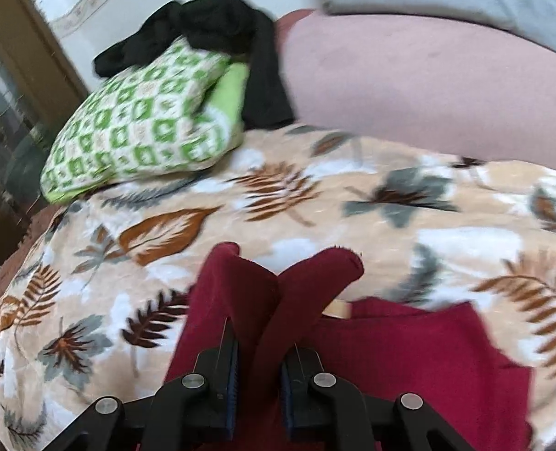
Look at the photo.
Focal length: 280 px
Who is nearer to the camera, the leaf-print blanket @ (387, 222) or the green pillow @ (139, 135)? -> The leaf-print blanket is nearer the lens.
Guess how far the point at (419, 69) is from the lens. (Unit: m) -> About 0.306 m from the camera.
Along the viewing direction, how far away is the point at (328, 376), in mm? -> It's about 75 mm away.
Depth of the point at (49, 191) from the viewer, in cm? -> Approximately 50.2 cm.
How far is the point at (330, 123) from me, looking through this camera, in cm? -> It's about 39.4 cm away.
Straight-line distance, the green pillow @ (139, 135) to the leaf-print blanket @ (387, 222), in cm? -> My estimate is 36.9 cm.
